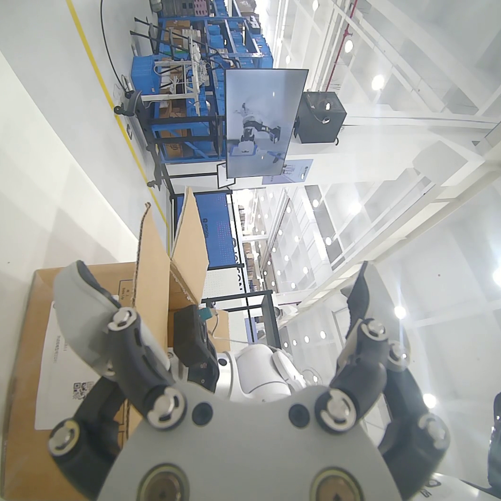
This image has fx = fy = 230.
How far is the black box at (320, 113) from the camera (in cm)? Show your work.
True size: about 76.6 cm
Edge pixels: (320, 91), (320, 143)
Size in pixels = 143 - 91 = 52 px
Depth = focal length * true size / size in pixels = 230 * 76.6 / 52 = 338.8 cm
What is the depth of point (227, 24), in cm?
365.6
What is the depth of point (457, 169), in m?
3.531
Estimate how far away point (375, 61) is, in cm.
396.0
